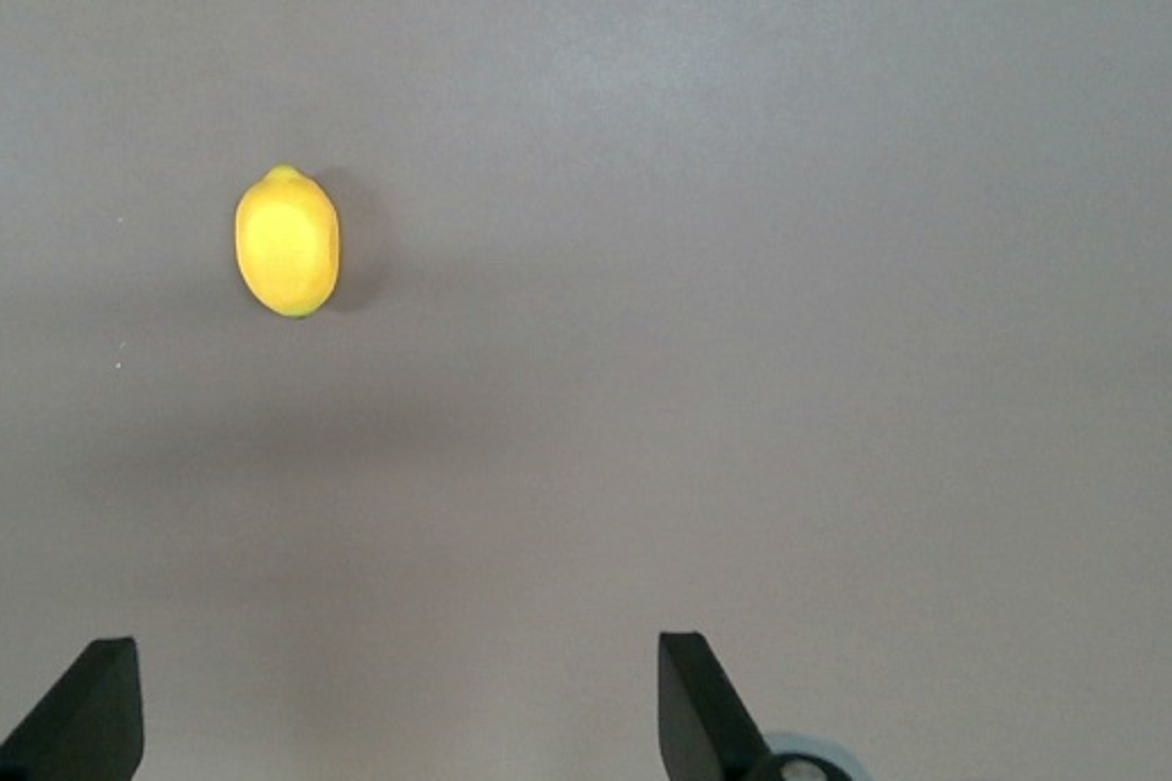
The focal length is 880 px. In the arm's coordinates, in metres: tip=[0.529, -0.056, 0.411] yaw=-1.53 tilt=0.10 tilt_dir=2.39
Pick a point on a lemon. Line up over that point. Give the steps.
Lemon: pixel (287, 230)
Going straight down, the gripper lands at: (480, 304)
Offset right in the image ≈ -0.111 m
Offset up in the image ≈ 0.053 m
Image right, in the arm's axes = (cos(yaw), sin(yaw)) = (cos(-1.53), sin(-1.53)) = (0.041, -0.999)
Image up, in the arm's axes = (-sin(yaw), cos(yaw)) = (0.999, 0.041)
Move = offset right × image right + offset up × image up = -0.111 × (0.041, -0.999) + 0.053 × (0.999, 0.041) = (0.048, 0.113) m
New position = tip + move = (0.529, -0.056) + (0.048, 0.113) = (0.577, 0.057) m
Distance to move = √(0.048² + 0.113²) = 0.123 m
Lined up already (within 0.02 m)? 0.123 ≥ 0.02, so no
